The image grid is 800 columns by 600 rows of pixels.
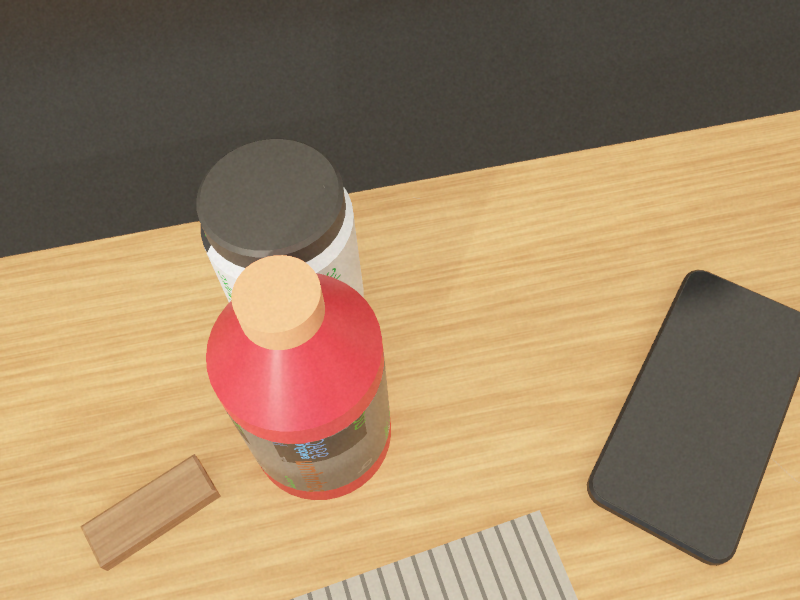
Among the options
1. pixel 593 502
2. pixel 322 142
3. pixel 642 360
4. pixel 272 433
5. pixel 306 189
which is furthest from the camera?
pixel 322 142

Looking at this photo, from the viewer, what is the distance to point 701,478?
1.151 ft

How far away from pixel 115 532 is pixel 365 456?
0.118 m

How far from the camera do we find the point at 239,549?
0.348 metres

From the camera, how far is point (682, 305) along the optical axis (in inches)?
15.55

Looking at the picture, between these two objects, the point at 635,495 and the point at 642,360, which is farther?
the point at 642,360

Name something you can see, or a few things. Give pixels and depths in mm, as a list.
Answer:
- bottle (302, 377): 268 mm
- jar (277, 211): 324 mm

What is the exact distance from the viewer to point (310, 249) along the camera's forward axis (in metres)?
0.320

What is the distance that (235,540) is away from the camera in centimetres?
35.0

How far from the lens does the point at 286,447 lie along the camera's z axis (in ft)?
0.956

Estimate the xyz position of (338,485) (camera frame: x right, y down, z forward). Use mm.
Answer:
(-28, 83, 343)

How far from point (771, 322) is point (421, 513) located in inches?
7.97

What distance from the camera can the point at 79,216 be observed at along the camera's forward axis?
0.577m

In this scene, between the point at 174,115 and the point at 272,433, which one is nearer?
the point at 272,433

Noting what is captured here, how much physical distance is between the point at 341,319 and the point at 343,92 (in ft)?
0.950

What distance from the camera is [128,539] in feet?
1.116

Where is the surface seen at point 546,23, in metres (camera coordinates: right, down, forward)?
(0.098, -0.184, 0.509)

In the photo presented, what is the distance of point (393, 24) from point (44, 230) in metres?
0.310
